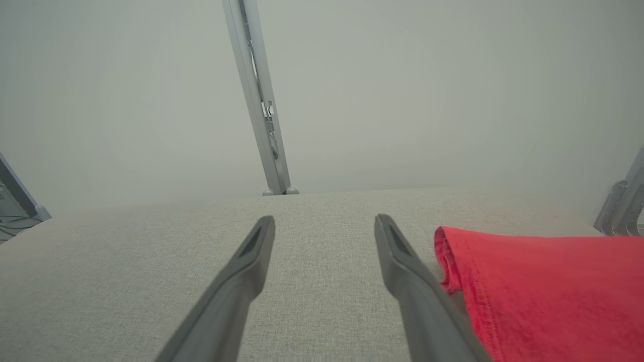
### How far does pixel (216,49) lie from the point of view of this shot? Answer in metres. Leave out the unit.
0.620

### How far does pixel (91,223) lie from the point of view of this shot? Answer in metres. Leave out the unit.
0.474

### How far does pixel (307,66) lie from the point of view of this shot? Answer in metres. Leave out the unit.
0.623

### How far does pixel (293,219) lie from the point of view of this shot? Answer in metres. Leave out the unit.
0.392

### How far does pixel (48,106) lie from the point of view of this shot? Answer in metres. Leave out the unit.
0.744

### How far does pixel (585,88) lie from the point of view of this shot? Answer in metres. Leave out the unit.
0.559

